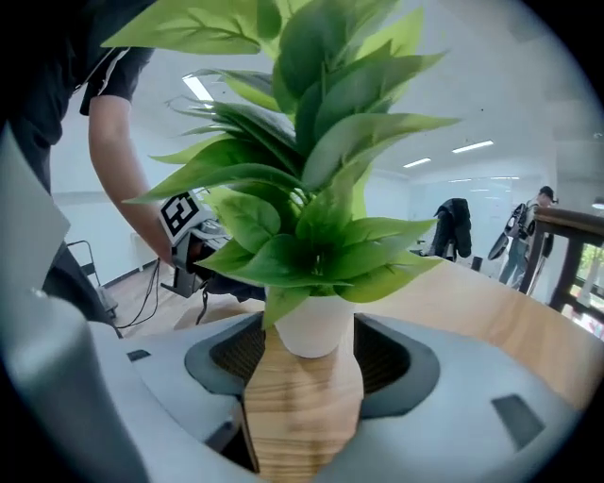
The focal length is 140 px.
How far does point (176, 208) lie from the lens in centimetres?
16.9

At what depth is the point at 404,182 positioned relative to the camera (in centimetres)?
515.1

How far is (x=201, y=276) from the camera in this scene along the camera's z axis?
0.694 feet

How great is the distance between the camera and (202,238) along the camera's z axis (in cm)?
18.4

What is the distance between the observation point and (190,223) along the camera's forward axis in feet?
0.57

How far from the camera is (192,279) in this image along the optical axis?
0.20 m

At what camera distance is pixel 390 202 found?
5.26m

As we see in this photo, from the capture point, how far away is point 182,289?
8.04 inches
